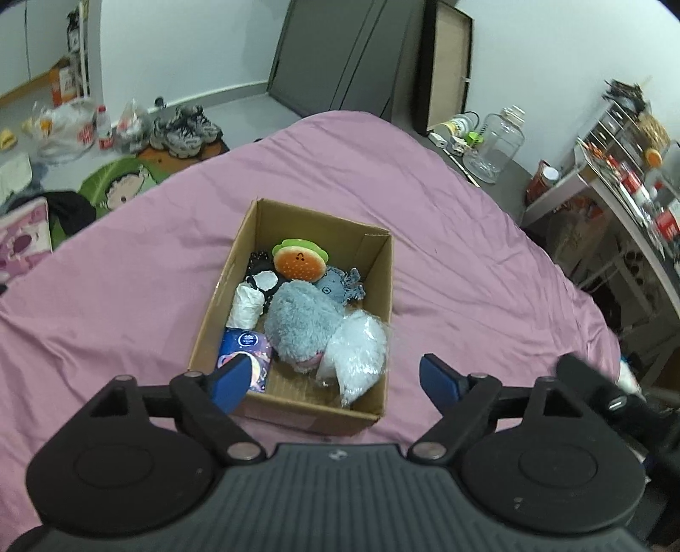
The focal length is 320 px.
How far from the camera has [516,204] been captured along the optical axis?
753mm

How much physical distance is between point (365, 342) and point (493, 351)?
0.25 metres

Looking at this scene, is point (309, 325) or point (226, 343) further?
point (226, 343)

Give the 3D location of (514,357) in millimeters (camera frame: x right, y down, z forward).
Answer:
(267, 111, 414)

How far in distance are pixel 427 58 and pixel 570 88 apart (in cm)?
53.2

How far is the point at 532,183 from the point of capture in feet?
2.56

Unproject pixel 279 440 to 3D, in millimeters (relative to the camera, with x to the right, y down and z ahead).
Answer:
(-56, 153, 280)

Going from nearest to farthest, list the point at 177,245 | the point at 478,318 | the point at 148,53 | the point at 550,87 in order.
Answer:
the point at 177,245 → the point at 478,318 → the point at 550,87 → the point at 148,53

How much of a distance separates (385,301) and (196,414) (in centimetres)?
23.8

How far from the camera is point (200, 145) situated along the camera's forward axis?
105.6 cm

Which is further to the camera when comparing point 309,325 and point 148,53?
point 148,53

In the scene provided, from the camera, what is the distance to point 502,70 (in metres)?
0.80

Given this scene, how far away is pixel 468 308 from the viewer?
43.8cm

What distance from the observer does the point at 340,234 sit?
34.7cm

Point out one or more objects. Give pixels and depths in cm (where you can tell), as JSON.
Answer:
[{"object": "green cartoon mat", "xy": [123, 187], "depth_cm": 90.4}, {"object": "dark bench", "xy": [510, 174]}, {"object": "bed", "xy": [446, 221], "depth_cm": 53.9}, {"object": "red label", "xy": [106, 143], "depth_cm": 91.9}, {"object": "large clear jar", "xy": [495, 146]}]

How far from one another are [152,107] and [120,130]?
0.22 metres

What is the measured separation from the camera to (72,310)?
0.27m

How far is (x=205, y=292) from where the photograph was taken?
34.1 centimetres
